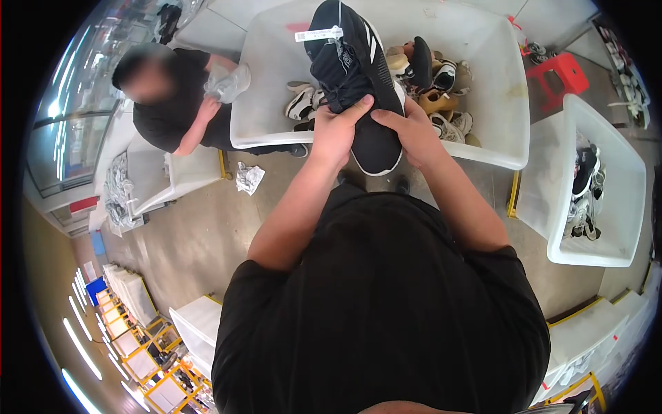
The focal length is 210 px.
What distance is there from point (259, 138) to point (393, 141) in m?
0.72

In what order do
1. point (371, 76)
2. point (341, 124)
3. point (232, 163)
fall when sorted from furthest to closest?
point (232, 163) > point (341, 124) > point (371, 76)

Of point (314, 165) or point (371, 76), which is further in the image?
point (314, 165)

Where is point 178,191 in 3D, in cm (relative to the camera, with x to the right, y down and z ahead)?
(-130.7, -17.7, 124.2)

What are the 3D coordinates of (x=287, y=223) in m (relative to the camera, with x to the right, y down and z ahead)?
(-0.096, 0.014, 0.327)

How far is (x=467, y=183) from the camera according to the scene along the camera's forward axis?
12.25 inches

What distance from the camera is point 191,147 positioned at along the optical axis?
33.91 inches

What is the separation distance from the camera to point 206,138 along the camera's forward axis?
1.09m

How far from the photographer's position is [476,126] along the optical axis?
935 mm

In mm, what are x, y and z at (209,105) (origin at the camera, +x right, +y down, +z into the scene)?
(-601, -474, 687)

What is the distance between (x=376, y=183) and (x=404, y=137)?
48.32 inches

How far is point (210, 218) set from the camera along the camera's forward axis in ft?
7.32

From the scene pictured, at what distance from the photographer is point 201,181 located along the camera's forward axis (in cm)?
142.9

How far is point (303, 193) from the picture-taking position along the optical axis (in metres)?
0.32

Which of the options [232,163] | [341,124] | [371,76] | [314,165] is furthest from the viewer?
[232,163]

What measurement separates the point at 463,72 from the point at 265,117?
1215 millimetres

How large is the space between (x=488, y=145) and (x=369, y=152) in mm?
871

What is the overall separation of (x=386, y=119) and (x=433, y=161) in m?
0.10

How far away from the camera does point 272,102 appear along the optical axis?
1.08 metres

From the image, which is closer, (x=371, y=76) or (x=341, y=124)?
(x=371, y=76)

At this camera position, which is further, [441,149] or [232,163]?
[232,163]

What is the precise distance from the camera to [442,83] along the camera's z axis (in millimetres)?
898

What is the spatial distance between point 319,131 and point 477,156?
638mm
